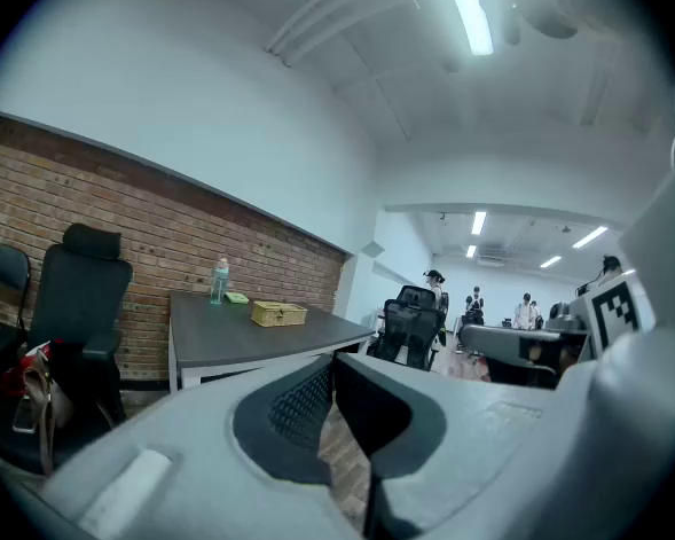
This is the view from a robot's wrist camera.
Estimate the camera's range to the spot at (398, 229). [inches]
122.4 inches.
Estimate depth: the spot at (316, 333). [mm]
938 millimetres.
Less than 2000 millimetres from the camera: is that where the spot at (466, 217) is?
Nope.
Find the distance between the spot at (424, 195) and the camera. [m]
1.802 metres.
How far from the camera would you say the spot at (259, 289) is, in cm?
135.1 centimetres.
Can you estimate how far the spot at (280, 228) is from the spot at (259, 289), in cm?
54.4 centimetres.
